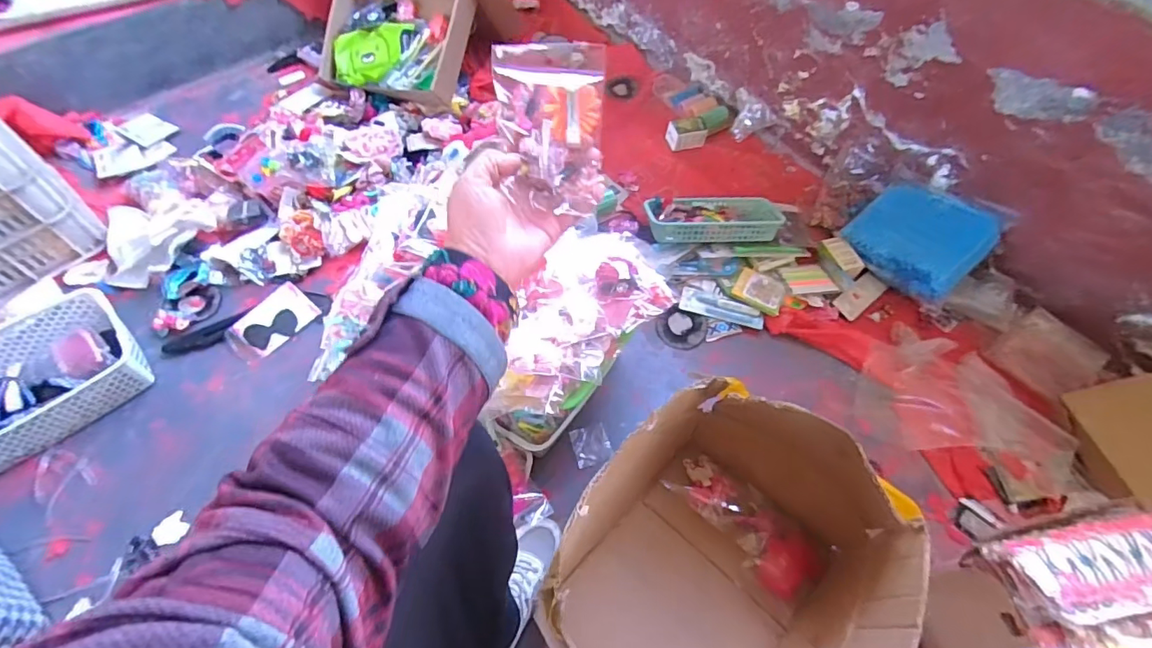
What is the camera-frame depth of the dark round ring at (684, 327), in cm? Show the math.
Edges: (655, 325), (708, 325)
True size across the view ≈ 10.2 cm
Apparent size = 708 - 655 = 53 px
Focal length ≈ 520 px
Distance from the camera = focal length · true size / apparent size = 520 · 10.2 / 53 = 100.1 cm
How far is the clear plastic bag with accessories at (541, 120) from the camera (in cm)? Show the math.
Edges: (560, 41), (559, 213)
True size across the view ≈ 13.9 cm
Apparent size = √((560 - 559)² + (213 - 41)²) = 172 px
Distance from the camera = focal length · true size / apparent size = 520 · 13.9 / 172 = 42.0 cm
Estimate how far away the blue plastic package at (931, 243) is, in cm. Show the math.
Edges: (879, 277), (961, 199)
True size across the view ≈ 22.9 cm
Apparent size = √((961 - 879)² + (277 - 199)²) = 113 px
Distance from the camera = focal length · true size / apparent size = 520 · 22.9 / 113 = 105.4 cm
